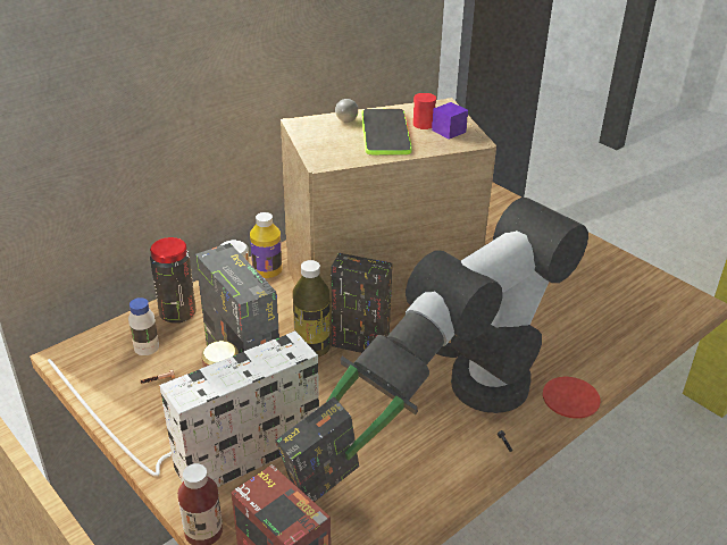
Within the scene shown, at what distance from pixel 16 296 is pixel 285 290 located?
1.536ft

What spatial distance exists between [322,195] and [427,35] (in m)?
0.675

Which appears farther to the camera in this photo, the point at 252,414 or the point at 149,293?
the point at 149,293

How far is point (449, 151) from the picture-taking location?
1.376 metres

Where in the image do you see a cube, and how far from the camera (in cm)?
(450, 120), 139.0 cm

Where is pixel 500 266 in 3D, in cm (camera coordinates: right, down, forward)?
(19.7, -0.9, 122.3)

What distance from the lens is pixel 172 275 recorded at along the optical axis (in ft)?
4.715

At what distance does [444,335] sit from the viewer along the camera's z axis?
1.190 m

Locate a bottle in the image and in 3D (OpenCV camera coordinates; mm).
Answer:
(312, 309), at (-82, 60, 1375)

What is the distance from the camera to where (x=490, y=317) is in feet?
4.067

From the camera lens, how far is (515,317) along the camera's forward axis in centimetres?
127.8

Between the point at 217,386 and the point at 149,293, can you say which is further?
the point at 149,293

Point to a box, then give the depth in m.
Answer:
[359,301], 1.384 m

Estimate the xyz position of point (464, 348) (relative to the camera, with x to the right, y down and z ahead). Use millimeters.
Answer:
(156, 117, 1319)

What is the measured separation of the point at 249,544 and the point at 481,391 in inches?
18.47

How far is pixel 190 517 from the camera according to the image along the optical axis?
109.8 cm

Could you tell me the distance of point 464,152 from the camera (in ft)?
4.517

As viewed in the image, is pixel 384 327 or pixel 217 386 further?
pixel 384 327

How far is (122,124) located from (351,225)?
430 mm

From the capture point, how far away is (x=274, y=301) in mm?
1266
